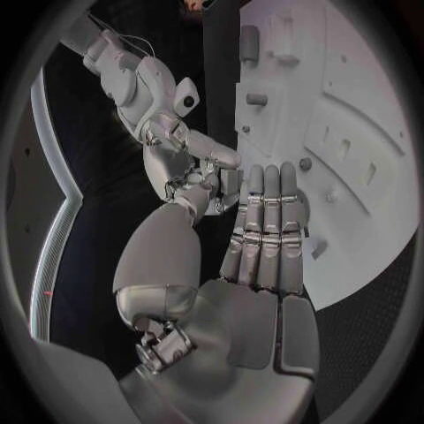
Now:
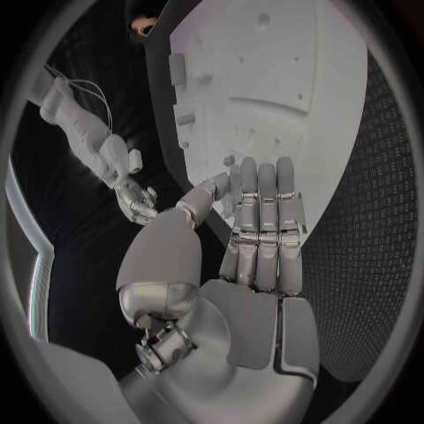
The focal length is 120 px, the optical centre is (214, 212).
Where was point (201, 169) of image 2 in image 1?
[259, 161]
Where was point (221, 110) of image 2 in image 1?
[305, 103]
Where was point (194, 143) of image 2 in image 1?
[258, 130]
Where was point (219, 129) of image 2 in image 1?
[299, 123]
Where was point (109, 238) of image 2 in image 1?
[137, 203]
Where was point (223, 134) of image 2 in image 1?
[302, 131]
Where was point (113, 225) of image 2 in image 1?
[144, 192]
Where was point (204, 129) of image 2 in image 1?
[277, 117]
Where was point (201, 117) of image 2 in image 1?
[277, 103]
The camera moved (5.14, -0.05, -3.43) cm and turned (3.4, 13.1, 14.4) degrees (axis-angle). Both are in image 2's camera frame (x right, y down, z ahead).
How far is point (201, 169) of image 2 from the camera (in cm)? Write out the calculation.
Match in image 1: (259, 161)
Lens distortion: too large to triangulate
Depth by eye ≈ 30.4 cm
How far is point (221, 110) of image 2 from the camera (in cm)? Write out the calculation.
Match in image 1: (305, 103)
Lens distortion: too large to triangulate
Depth by eye ≈ 16.8 cm
